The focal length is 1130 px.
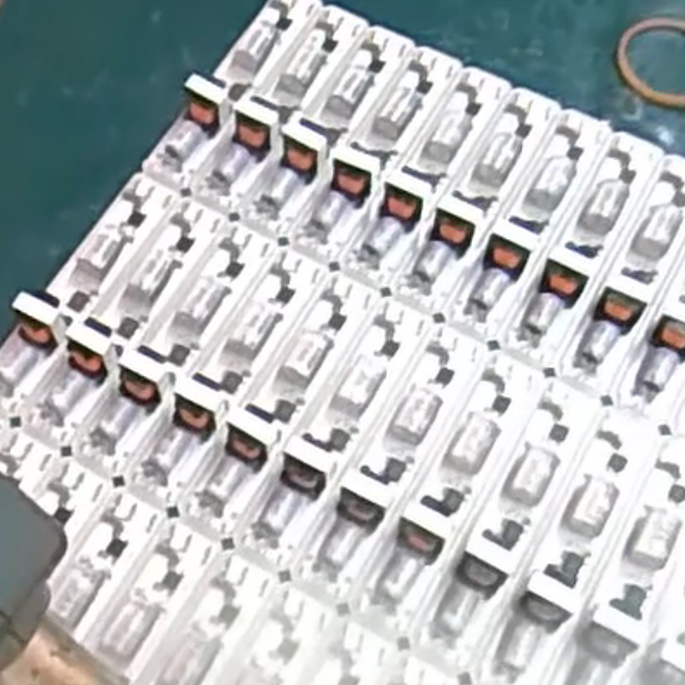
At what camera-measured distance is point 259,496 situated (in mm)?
261

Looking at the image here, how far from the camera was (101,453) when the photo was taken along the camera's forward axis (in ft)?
0.87

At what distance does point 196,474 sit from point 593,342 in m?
0.10

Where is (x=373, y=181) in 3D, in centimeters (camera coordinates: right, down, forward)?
(0.8, -4.2, 29.4)

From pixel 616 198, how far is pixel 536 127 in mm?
30

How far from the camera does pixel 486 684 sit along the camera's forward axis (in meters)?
0.24

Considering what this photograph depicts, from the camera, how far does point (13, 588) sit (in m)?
0.13

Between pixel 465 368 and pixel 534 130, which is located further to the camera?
pixel 534 130

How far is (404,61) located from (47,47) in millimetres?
102

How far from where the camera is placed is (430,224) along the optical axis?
288 mm

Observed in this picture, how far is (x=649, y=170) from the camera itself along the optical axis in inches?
11.92

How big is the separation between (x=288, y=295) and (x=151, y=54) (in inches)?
3.49

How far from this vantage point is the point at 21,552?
0.435ft

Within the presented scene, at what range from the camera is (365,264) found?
0.29m

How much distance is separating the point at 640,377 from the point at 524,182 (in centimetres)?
6.0

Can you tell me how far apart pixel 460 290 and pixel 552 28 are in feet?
0.30

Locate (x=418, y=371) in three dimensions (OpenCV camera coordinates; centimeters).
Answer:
(1.8, 0.7, 27.6)

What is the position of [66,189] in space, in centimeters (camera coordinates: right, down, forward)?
(-7.3, -4.0, 29.9)

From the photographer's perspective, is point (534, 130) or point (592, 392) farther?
point (534, 130)

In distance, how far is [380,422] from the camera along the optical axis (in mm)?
270
